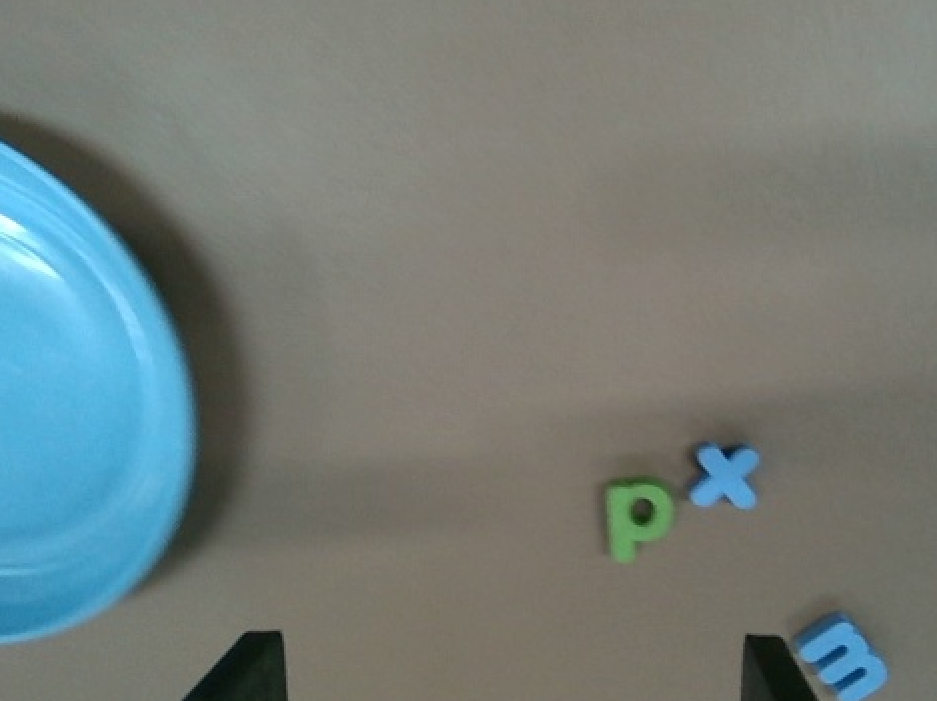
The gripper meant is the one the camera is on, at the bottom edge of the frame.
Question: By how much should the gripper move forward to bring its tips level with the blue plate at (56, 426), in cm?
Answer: Approximately 13.1 centimeters.

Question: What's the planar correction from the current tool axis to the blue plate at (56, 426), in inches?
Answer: Go 7.2 inches to the left and 1.4 inches up.

